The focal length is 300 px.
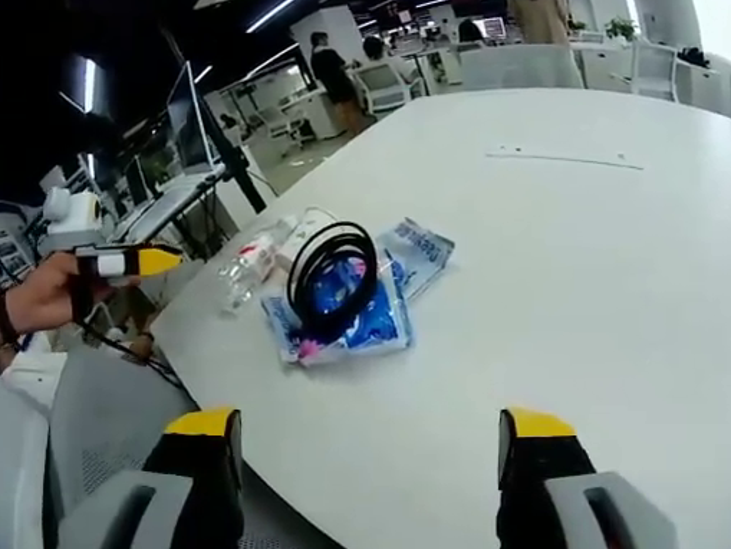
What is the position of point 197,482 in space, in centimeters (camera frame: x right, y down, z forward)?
(-4.4, 5.4, 5.6)

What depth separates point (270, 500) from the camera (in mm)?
186

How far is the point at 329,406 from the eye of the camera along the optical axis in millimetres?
242

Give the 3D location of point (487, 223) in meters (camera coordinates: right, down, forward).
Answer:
(0.148, -0.062, 0.345)

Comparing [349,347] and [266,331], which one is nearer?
[349,347]

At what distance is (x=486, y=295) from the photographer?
27.0 centimetres

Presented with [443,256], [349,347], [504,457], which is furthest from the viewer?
[443,256]

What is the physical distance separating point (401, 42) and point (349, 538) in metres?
3.877

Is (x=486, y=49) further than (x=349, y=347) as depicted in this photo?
Yes

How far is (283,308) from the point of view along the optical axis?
33.3cm

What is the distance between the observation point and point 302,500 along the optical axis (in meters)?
0.181

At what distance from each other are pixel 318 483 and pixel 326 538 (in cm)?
4.7

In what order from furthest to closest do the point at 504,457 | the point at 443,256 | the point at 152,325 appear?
the point at 152,325 > the point at 443,256 > the point at 504,457

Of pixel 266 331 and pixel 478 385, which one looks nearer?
pixel 478 385

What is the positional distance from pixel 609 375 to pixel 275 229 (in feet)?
1.422

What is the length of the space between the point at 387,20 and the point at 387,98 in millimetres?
1206

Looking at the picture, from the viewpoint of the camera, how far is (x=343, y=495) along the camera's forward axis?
178mm

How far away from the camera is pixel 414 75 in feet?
8.032

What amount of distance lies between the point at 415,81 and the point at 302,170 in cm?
160.3

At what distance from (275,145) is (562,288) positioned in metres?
4.850

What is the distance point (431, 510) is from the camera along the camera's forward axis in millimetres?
151

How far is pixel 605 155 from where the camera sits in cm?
36.2

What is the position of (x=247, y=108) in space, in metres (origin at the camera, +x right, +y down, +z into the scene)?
(-2.079, -2.968, 4.545)
